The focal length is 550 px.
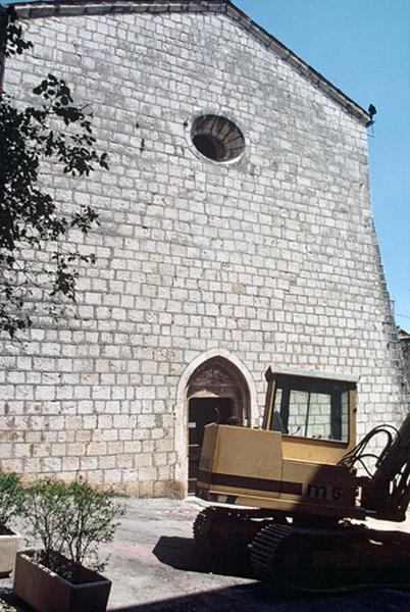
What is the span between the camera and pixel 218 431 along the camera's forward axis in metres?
5.39

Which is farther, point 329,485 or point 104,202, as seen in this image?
point 104,202

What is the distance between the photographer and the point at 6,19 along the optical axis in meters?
4.06

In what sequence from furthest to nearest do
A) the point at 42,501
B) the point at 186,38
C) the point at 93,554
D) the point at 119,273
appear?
the point at 186,38
the point at 119,273
the point at 93,554
the point at 42,501

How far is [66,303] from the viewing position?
828 centimetres

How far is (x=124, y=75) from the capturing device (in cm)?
957

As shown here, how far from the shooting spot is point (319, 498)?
213 inches

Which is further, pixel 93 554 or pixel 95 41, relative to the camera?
pixel 95 41

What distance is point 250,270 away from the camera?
33.4 feet

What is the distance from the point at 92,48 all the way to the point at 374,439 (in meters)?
9.02

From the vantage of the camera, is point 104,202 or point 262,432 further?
point 104,202

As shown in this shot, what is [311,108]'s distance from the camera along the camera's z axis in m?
11.9

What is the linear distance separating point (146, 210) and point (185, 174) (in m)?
1.10

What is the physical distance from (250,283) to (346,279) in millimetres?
2411

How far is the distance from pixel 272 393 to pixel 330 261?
6048mm

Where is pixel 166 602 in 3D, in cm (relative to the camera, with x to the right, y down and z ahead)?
(-32, 246, 461)

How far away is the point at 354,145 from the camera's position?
12.4 metres

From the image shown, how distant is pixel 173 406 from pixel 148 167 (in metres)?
4.03

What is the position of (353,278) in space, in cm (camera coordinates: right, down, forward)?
(308, -56, 1148)

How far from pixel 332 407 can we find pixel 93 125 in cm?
604

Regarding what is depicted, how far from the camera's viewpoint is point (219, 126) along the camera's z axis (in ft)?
35.1

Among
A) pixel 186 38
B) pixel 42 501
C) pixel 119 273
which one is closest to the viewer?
pixel 42 501

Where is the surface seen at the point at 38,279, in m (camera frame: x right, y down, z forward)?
(-2.44, -0.38, 8.09)
